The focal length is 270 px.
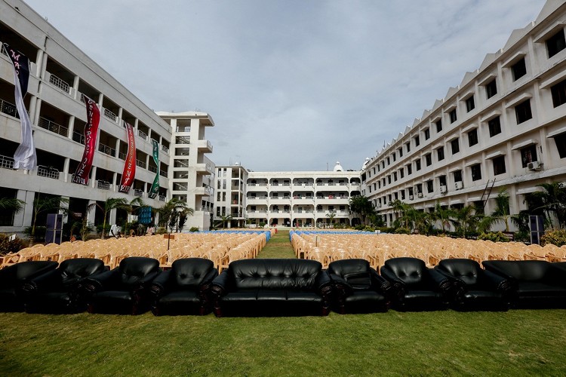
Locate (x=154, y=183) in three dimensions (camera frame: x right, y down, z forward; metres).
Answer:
(-14.17, -0.54, 30.28)

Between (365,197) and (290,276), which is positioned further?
(365,197)

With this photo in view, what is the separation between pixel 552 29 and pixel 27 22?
1152 inches

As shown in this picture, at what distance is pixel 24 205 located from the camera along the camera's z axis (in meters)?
15.2

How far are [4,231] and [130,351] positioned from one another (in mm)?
15793

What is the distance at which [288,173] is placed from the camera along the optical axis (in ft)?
193

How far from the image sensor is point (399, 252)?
8766mm

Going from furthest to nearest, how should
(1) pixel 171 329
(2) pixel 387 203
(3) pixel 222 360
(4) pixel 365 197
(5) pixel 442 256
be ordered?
(4) pixel 365 197 > (2) pixel 387 203 > (5) pixel 442 256 > (1) pixel 171 329 > (3) pixel 222 360

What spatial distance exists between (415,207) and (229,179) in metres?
35.4

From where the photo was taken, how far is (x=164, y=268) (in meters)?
8.52

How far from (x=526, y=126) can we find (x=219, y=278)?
20759 millimetres

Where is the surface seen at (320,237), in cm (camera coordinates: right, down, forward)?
(186, 246, 1370)

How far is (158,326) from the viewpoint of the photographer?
180 inches

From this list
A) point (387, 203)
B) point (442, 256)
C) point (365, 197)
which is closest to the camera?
point (442, 256)

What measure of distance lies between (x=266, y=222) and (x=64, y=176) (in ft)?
138

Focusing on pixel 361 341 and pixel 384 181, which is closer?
pixel 361 341

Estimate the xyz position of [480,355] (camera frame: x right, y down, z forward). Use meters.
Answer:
(2.55, 2.16, 3.55)

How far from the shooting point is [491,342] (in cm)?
391

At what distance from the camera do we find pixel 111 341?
13.1 feet

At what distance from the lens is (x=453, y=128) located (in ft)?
80.3

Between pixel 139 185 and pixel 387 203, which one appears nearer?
pixel 139 185

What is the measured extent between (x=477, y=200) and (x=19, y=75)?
3093 cm

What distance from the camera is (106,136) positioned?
25.0m
